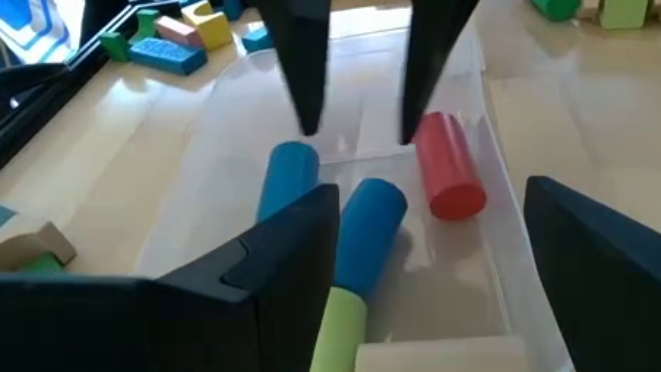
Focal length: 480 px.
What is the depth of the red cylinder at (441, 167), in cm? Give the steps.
Real size ≈ 2.6 cm
Edges: (422, 174), (469, 158)
Apparent size = √((469 − 422)² + (174 − 158)²) = 50 px
Depth = focal length × real size ÷ apparent size = 480 × 2.6 ÷ 50 = 25.0 cm
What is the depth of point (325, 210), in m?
0.09
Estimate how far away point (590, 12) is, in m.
0.39
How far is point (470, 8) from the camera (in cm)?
19.9
